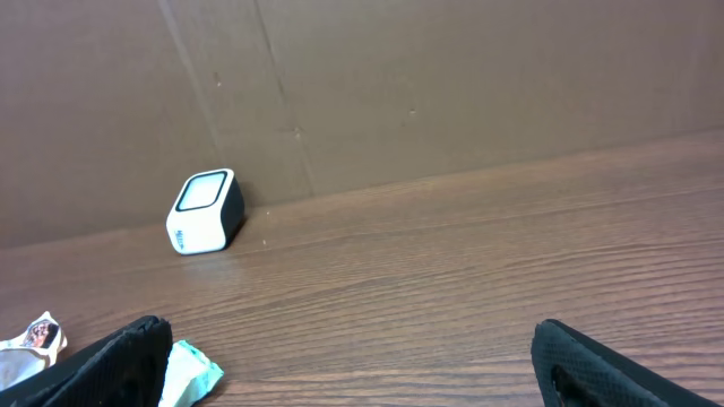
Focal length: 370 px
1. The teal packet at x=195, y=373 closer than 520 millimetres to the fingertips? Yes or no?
yes
